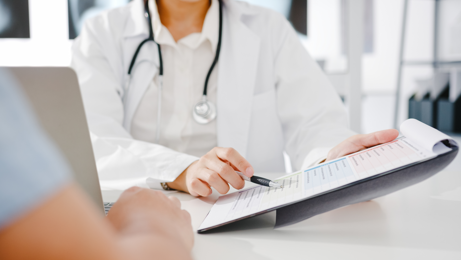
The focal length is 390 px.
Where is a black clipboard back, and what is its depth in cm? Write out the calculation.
Pixel: (363, 189)
Opposite edges: (275, 221), (456, 153)
Size in the image = √((456 − 275)² + (221 − 153)²) = 193 px
True size ≈ 20.2 cm
Distance = focal length × true size / size in the image = 390 × 20.2 / 193 = 40.8 cm
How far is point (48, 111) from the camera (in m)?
0.390
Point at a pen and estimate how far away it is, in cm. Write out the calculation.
Pixel: (260, 181)
Opposite edges: (235, 171), (283, 187)
Size in the image = √((283 − 235)² + (187 − 171)²) = 51 px
True size ≈ 6.6 cm
Distance = focal length × true size / size in the image = 390 × 6.6 / 51 = 50.5 cm
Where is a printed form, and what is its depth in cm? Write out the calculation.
Pixel: (315, 180)
Opposite edges: (199, 228), (435, 154)
Size in the image = √((435 − 199)² + (228 − 154)²) = 247 px
True size ≈ 28.5 cm
Distance = focal length × true size / size in the image = 390 × 28.5 / 247 = 45.0 cm
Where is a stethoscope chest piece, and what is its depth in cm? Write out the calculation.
Pixel: (204, 111)
Opposite edges: (200, 123), (205, 96)
Size in the image = √((205 − 200)² + (123 − 96)²) = 27 px
True size ≈ 6.5 cm
Distance = focal length × true size / size in the image = 390 × 6.5 / 27 = 93.9 cm
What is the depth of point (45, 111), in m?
0.388
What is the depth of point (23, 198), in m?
0.234
